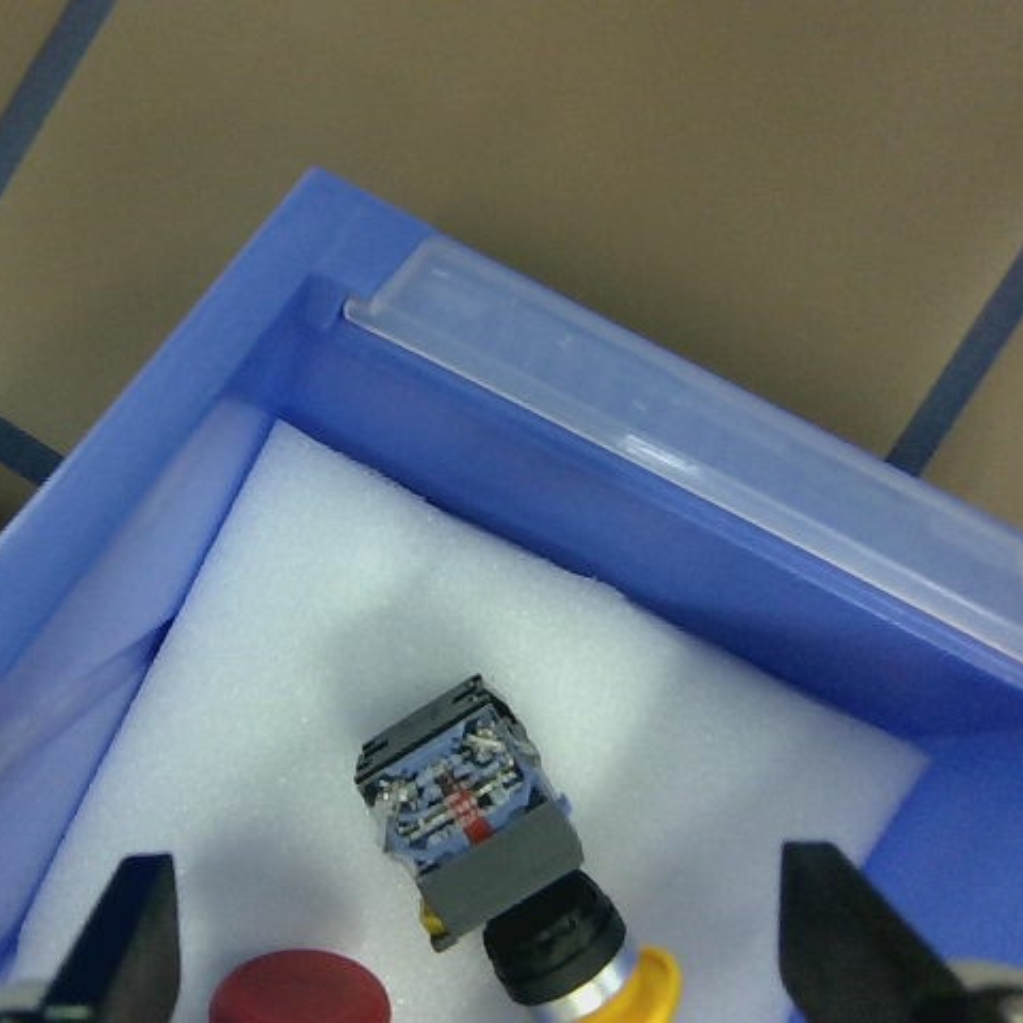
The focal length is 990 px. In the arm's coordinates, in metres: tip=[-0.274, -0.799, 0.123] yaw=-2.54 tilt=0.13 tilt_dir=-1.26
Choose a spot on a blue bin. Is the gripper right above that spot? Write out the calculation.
Blue bin: at (354, 325)
Spot straight below the gripper: (441, 767)
Error right in the picture: about -0.016 m
Error up in the picture: about 0.095 m
Picture right, in the arm's axes = (cos(yaw), sin(yaw)) = (cos(-2.54), sin(-2.54)) = (-0.824, -0.566)
Picture up, in the arm's axes = (-sin(yaw), cos(yaw)) = (0.566, -0.824)
Move = error right * picture right + error up * picture up = -0.016 * (-0.824, -0.566) + 0.095 * (0.566, -0.824) = (0.067, -0.069) m
New position = tip + move = (-0.274, -0.799) + (0.067, -0.069) = (-0.207, -0.868) m
Length of the move = sqrt(0.067^2 + (-0.069)^2) = 0.096 m
Lined up (within 0.02 m)? 0.096 >= 0.02, so no
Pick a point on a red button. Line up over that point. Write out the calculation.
Red button: at (301, 985)
Spot straight below the gripper: (441, 767)
Error right in the picture: about -0.033 m
Error up in the picture: about -0.052 m
Picture right, in the arm's axes = (cos(yaw), sin(yaw)) = (cos(-2.54), sin(-2.54)) = (-0.824, -0.566)
Picture up, in the arm's axes = (-sin(yaw), cos(yaw)) = (0.566, -0.824)
Move = error right * picture right + error up * picture up = -0.033 * (-0.824, -0.566) + (-0.052) * (0.566, -0.824) = (-0.002, 0.062) m
New position = tip + move = (-0.274, -0.799) + (-0.002, 0.062) = (-0.276, -0.737) m
Length of the move = sqrt((-0.002)^2 + 0.062^2) = 0.062 m
Lined up to begin with (within 0.02 m)? 0.062 >= 0.02, so no
